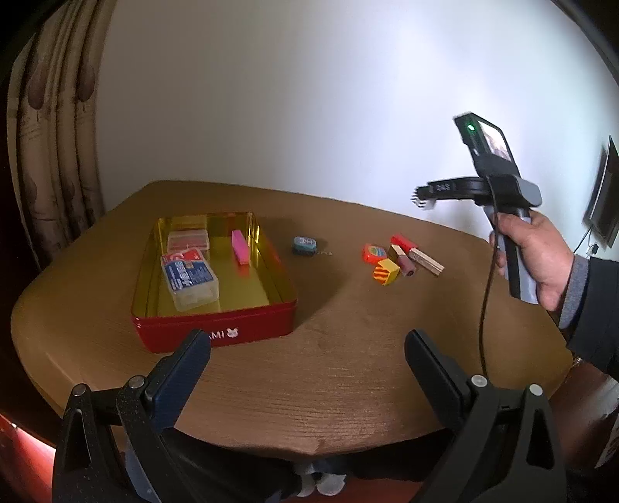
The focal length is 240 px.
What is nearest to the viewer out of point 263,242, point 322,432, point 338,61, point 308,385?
point 322,432

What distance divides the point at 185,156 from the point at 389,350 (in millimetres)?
752

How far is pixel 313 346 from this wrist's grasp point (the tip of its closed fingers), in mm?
166

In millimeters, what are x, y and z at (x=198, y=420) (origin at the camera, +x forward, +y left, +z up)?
(178, 106, -153)

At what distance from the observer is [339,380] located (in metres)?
0.248

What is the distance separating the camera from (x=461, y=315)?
1.224 ft

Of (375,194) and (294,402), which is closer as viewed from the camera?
(294,402)

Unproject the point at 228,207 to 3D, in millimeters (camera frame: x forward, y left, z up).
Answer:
(554, 195, 136)

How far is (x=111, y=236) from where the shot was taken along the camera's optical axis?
377 mm

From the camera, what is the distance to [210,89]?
51.7cm

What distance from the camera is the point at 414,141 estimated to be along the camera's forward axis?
60.3 cm

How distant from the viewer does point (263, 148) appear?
63.1 centimetres

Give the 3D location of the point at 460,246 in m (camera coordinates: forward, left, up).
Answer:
(0.635, -0.475, 0.052)

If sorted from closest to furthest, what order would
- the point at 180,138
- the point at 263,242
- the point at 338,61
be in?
the point at 263,242
the point at 338,61
the point at 180,138

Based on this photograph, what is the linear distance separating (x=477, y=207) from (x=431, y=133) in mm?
338

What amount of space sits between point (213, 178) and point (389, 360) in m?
0.688

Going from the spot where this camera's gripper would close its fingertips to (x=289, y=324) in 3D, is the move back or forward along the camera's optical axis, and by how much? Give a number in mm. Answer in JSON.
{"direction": "forward", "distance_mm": 140}

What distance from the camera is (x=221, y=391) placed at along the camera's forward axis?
20.9cm

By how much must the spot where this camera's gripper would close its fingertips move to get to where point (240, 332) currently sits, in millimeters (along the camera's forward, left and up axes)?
(113, 72, -40)

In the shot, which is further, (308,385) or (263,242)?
(263,242)

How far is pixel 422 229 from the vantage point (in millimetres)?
664

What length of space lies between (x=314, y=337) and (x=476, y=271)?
50.6 centimetres

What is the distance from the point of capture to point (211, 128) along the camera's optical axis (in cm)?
58.7

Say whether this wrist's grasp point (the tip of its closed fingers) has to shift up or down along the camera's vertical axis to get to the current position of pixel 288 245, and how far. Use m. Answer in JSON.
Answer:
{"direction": "up", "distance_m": 0.068}

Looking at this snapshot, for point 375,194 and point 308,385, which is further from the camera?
point 375,194

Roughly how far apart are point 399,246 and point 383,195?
242 mm

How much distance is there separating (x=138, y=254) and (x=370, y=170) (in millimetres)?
641
